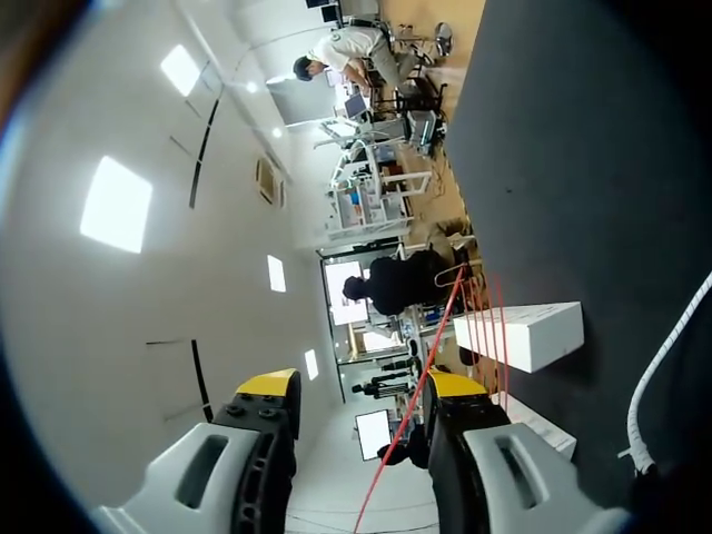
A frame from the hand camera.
**how far away is point (353, 365) from point (521, 365)
Give it in m.**
5.92 metres

**How far apart, point to point, are point (270, 211) and point (220, 135)? Give it in m.**
1.79 metres

**Q: distance between point (454, 236) and point (357, 266)? Give it in m.**
0.98 metres

**Estimate the distance from the camera to point (521, 365). Give it in m.**
0.23 metres

**Give me the depth of point (353, 365). Give it in m.**
5.68 metres

**Estimate the distance from the camera to point (357, 266). Give it in m.**
2.33 metres

**farther from camera: point (270, 211) or point (220, 135)?**
Point (270, 211)

